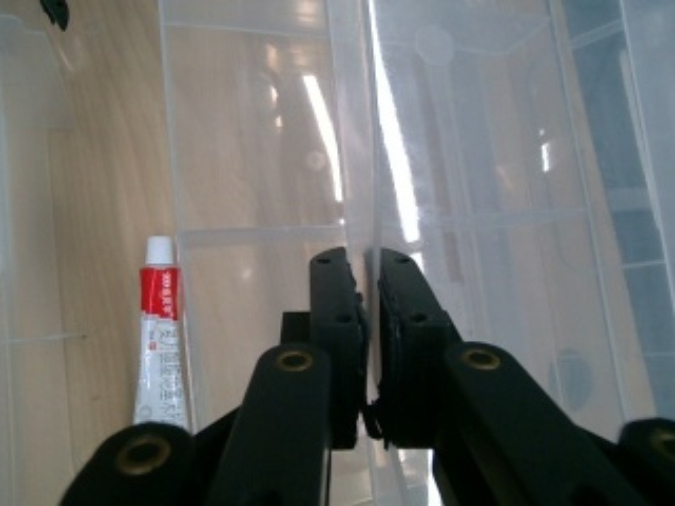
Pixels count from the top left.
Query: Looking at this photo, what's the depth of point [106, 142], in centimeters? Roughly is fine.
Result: I'd say 27 centimeters.
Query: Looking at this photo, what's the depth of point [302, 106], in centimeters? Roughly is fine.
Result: I'd say 32 centimeters.
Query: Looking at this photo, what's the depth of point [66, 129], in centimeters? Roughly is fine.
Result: I'd say 26 centimeters.
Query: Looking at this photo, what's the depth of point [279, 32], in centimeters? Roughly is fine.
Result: I'd say 32 centimeters.
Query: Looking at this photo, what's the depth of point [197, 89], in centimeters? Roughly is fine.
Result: I'd say 29 centimeters.
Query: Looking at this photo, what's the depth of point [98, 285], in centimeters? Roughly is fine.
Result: I'd say 25 centimeters.
